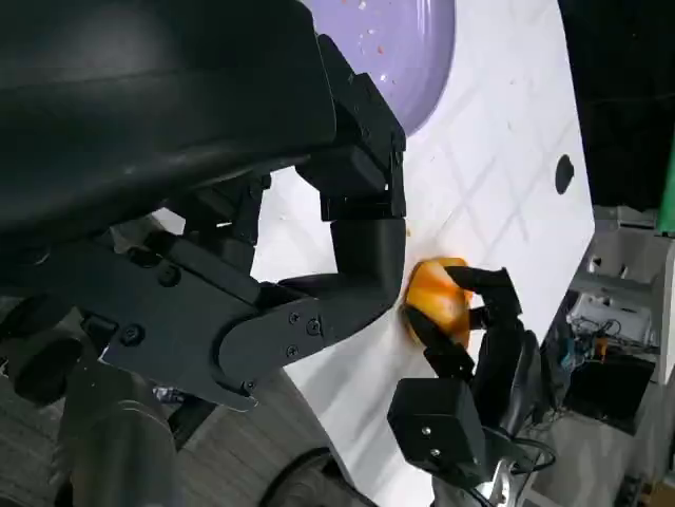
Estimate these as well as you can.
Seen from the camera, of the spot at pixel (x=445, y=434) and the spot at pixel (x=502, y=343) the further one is the spot at pixel (x=502, y=343).
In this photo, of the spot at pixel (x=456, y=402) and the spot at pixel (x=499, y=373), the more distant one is the spot at pixel (x=499, y=373).
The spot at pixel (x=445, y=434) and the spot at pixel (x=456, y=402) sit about 2 centimeters from each other.
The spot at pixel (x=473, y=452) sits 25 centimeters from the camera.
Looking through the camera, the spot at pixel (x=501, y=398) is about 30 centimeters away.
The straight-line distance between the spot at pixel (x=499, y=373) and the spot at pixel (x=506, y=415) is 3 centimeters.
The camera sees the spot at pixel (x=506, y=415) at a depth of 29 centimeters.
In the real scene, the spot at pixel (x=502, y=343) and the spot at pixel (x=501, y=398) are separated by 4 centimeters, point to point.
